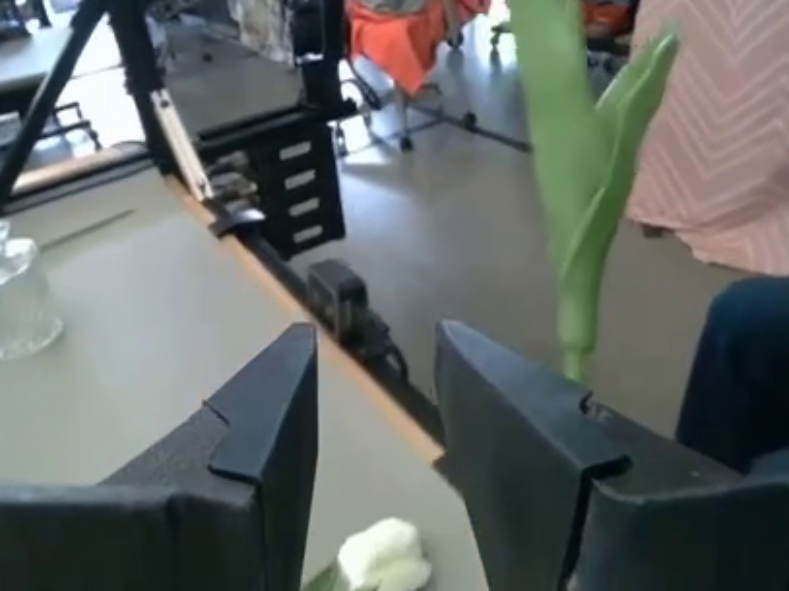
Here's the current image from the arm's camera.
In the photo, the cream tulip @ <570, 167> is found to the right of the gripper.
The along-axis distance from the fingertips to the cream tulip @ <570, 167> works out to 0.05 m.
